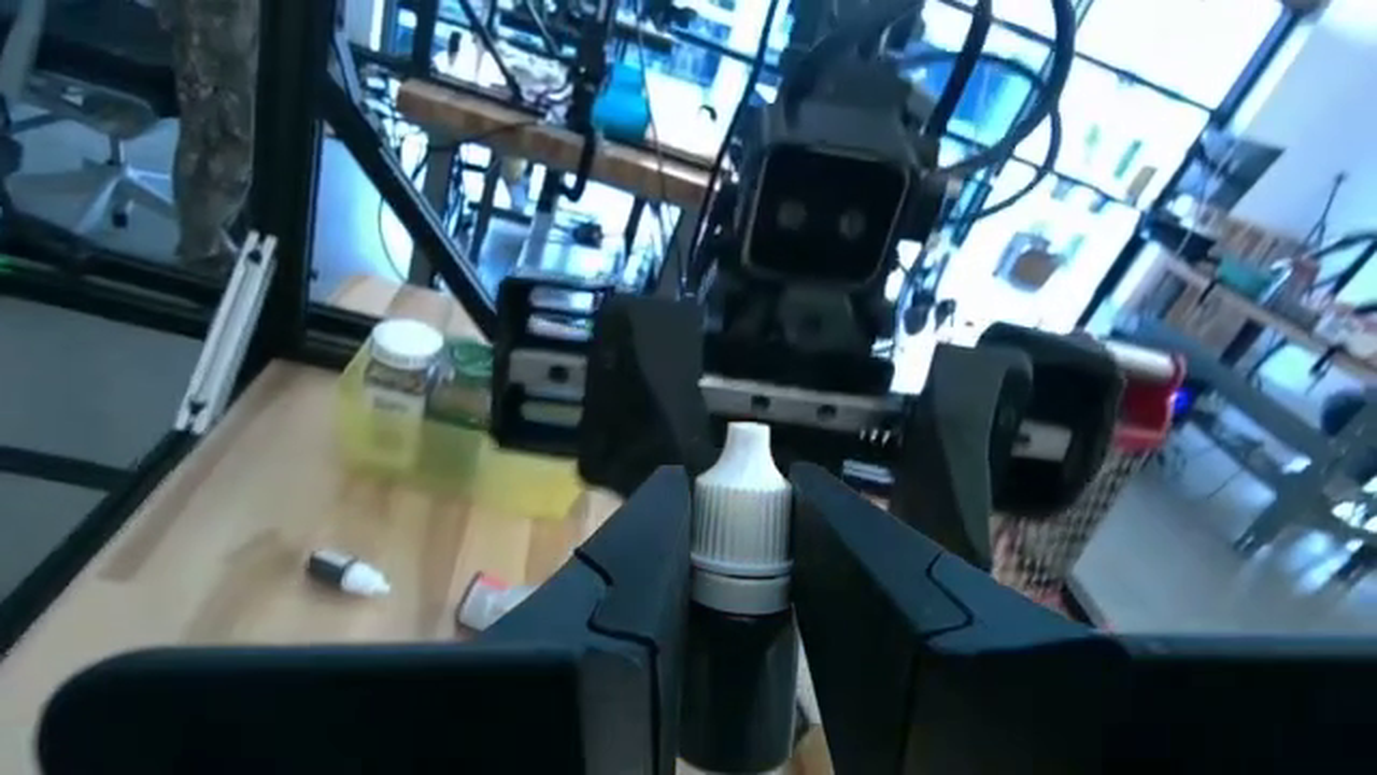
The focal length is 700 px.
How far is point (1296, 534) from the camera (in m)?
2.98
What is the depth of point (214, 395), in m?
0.49
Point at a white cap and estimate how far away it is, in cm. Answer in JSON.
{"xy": [403, 343], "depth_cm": 46.0}
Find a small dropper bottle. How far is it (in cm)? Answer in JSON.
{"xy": [743, 636], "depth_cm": 9.2}
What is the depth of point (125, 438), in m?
0.46
